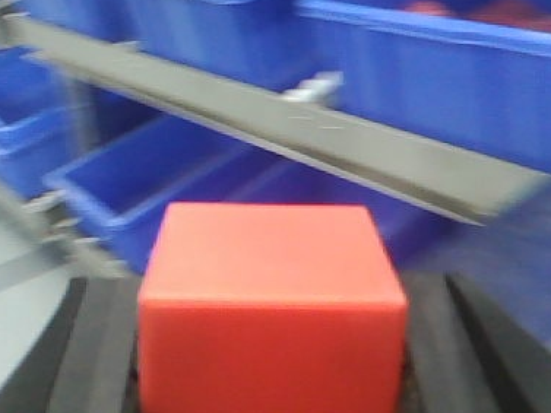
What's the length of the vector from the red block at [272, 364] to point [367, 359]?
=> 12 mm
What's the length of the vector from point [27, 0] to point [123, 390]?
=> 1590 mm
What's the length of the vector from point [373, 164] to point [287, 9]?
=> 230 mm
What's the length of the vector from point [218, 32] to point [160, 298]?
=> 904 mm
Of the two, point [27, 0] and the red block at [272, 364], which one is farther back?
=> point [27, 0]
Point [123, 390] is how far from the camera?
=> 90 mm
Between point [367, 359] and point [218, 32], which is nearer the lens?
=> point [367, 359]
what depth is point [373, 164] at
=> 936 mm
